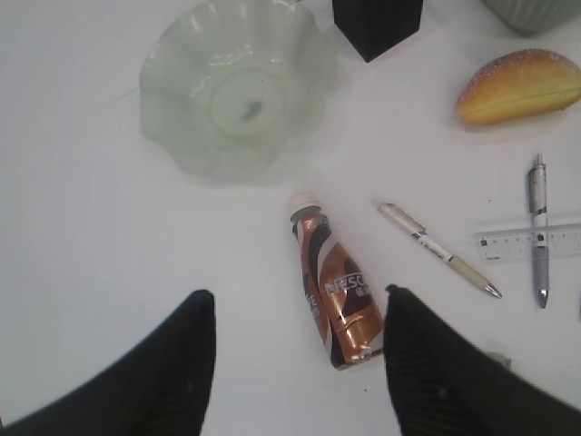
In which direction and by how much should the end effector translate sideways to align with the bottle at 348,317 (millimetres)? Roughly is fine.
Answer: right 44
Where's the ruler relative to the claw, left or right?
Answer: right
If I wanted my jaws lined up with the pen at 406,222, how far would I slide sideways (millimetres)? Roughly is fine.
Answer: right 109
